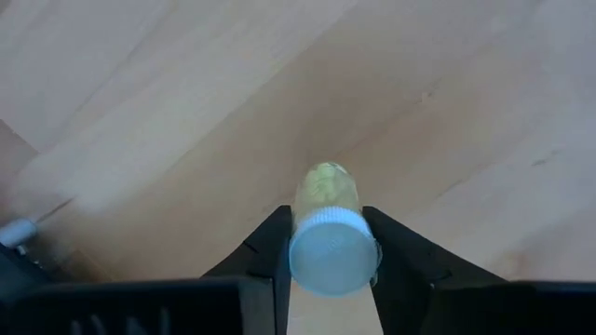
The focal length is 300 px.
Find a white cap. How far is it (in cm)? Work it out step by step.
Pixel: (333, 255)
Edge pixels: (333, 207), (333, 296)
Apparent size = 296 - 207 = 89 px
Real size ≈ 2.6 cm
Distance from the camera = focal length * real size / apparent size = 300 * 2.6 / 89 = 8.8 cm
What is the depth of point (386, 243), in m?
0.080
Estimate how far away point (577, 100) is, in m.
0.132
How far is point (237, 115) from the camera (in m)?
0.143
